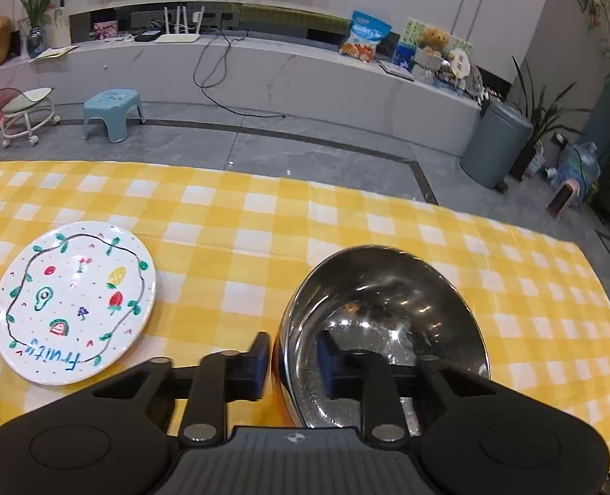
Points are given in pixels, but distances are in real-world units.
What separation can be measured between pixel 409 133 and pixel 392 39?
50.2 cm

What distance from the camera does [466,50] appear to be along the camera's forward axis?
1.270m

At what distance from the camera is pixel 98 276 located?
20.9cm

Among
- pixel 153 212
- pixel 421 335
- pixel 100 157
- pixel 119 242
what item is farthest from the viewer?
pixel 100 157

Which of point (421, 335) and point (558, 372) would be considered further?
point (558, 372)

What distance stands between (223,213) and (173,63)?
1.280 meters

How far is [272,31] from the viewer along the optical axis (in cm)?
130.2

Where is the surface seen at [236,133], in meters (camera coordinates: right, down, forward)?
(-0.267, -0.454, 1.195)

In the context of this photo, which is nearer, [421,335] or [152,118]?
[421,335]

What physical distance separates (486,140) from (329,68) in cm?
77.8

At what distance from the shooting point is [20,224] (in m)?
0.227

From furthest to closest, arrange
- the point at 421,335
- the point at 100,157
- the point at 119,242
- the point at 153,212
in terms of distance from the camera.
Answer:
the point at 100,157 → the point at 153,212 → the point at 119,242 → the point at 421,335

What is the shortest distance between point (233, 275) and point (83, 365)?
0.133 meters

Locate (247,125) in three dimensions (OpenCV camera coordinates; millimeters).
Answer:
(-236, -512, 1257)

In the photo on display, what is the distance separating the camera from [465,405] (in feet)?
0.204

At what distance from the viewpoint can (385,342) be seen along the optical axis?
0.588 ft

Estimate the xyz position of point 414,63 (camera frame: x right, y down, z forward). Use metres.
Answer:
(0.543, -0.912, 1.326)

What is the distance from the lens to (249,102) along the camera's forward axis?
52.42 inches

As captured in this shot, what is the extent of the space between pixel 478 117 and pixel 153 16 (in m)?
1.678

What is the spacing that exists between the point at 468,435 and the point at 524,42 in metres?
2.008

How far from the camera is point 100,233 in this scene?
9.06 inches

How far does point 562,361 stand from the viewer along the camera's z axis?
0.247 meters

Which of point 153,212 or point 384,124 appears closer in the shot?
point 153,212
